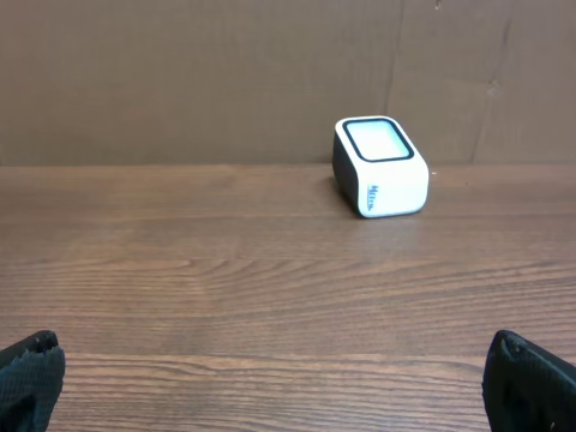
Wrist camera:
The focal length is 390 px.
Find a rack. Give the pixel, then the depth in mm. I don't see any rack in this image.
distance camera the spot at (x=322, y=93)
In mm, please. ~581 millimetres
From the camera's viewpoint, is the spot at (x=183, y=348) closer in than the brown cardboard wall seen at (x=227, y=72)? yes
